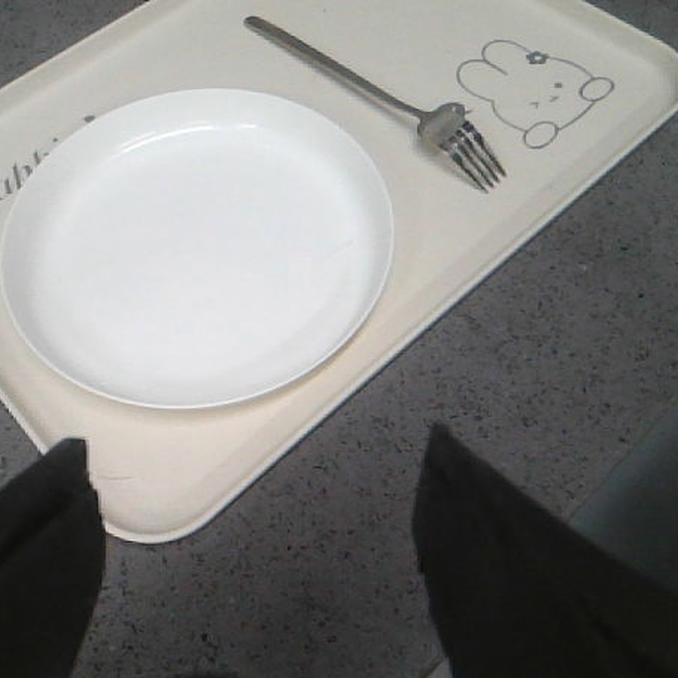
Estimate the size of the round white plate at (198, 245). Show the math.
Physical size ≈ 18.3 cm
Opposite edges: (2, 248), (392, 248)
Size in pixels = 392 − 2 = 390 px
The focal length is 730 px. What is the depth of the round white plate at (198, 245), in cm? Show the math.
Distance from the camera = focal length × physical size / size in pixels = 730 × 18.3 / 390 = 34.3 cm
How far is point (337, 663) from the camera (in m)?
0.261
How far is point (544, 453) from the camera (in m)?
0.295
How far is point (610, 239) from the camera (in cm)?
34.4
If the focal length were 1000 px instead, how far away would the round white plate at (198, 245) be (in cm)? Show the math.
Distance from the camera = focal length × physical size / size in pixels = 1000 × 18.3 / 390 = 46.9 cm
